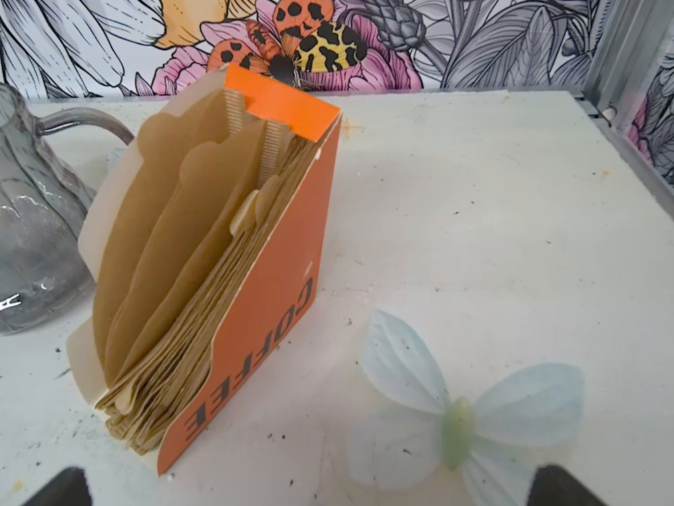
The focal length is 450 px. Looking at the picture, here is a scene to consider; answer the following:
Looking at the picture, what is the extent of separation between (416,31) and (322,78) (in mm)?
96

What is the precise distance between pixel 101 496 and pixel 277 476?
72 mm

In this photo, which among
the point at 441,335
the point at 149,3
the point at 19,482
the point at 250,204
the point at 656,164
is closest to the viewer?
the point at 250,204

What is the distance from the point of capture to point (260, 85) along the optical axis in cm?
17.2

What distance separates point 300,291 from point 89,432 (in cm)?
11.1

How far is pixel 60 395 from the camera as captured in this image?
209 mm

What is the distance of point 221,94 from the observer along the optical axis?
0.17 meters

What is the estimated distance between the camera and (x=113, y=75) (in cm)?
42.4

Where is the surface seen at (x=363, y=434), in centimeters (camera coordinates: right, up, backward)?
(1.1, -7.5, -20.3)

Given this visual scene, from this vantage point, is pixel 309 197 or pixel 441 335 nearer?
pixel 309 197

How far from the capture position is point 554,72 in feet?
1.48

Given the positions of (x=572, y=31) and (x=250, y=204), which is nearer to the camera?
(x=250, y=204)

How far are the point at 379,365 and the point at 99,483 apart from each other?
132 millimetres

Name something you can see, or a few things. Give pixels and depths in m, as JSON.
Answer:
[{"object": "coffee filters", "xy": [181, 256], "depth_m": 0.165}]

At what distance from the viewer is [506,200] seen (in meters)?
0.31

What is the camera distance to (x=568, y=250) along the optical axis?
283mm

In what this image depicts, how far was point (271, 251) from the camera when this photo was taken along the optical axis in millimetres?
150

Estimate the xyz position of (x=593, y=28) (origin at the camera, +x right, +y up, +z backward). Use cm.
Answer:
(23.5, 19.4, -42.2)
